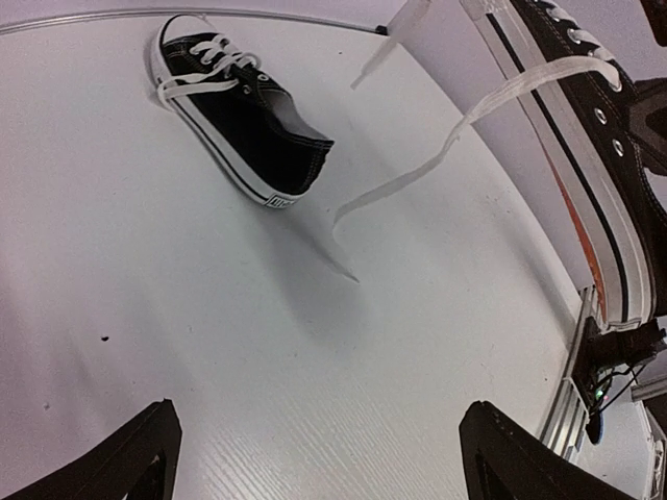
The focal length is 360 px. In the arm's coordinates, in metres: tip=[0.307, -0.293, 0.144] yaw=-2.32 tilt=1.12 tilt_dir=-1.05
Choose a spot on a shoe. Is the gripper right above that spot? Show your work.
Shoe: pixel (235, 106)
Spot straight below the gripper: (210, 432)
Error right in the image: about -0.035 m (as if seen from straight overhead; perspective puts the point's pixel right of the landing spot)
Error up in the image: about 0.245 m
Image right, in the arm's axes = (cos(yaw), sin(yaw)) = (cos(-2.32), sin(-2.32)) = (-0.681, -0.732)
Image up, in the arm's axes = (-sin(yaw), cos(yaw)) = (0.732, -0.681)
Move = error right * image right + error up * image up = -0.035 * (-0.681, -0.732) + 0.245 * (0.732, -0.681) = (0.203, -0.141) m
Goal = tip + move = (0.307, -0.293) + (0.203, -0.141) = (0.510, -0.434) m
Distance to move = sqrt(0.203^2 + (-0.141)^2) = 0.247 m
Lined up (within 0.02 m)? 0.247 >= 0.02, so no
